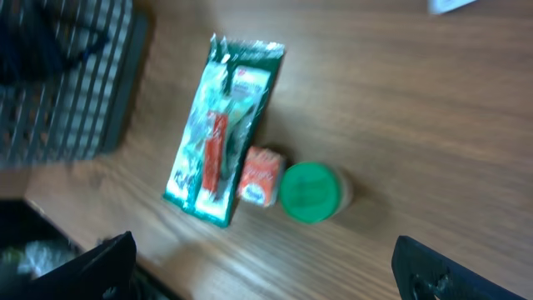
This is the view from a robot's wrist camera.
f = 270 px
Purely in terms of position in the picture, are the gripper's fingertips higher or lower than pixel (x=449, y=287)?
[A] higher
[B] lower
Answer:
A
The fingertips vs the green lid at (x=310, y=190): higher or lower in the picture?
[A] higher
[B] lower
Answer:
B
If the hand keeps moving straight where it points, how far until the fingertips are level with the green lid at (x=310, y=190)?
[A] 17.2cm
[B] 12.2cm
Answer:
A
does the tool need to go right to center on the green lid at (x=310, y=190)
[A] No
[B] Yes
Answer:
B
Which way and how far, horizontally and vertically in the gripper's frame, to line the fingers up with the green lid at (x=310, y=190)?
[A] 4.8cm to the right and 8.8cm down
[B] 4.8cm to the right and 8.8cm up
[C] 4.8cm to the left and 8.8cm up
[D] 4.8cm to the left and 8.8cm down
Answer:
A
